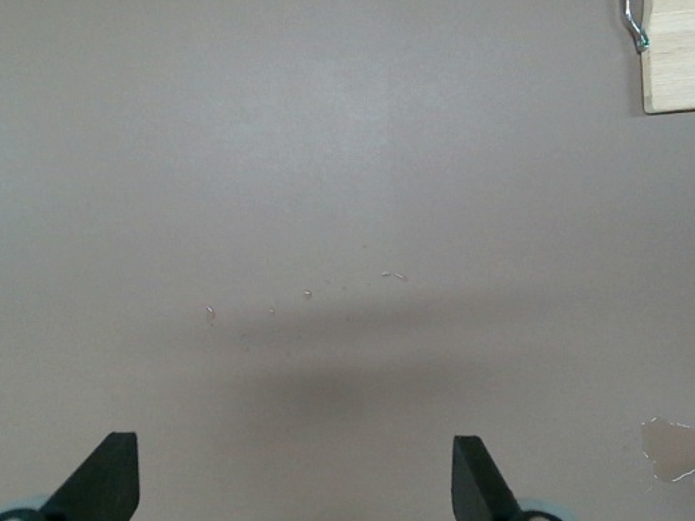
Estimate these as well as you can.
(1) At what distance from the camera does the spot at <448, 450> appear?
Solution: about 574 mm
(2) Tell me the distance from the camera to the spot at <679, 170>.
Solution: about 533 mm
(3) How much distance separates the camera from the spot at <160, 305>?
Solution: about 555 mm
(4) What distance separates the spot at <163, 144> from the camera?
Solution: about 532 mm
(5) How far is the spot at <452, 387> from me, looking through this camera?
Solution: about 565 mm
(6) How far away does the spot at <50, 276> sit from the point where this was shot?
Solution: about 552 mm
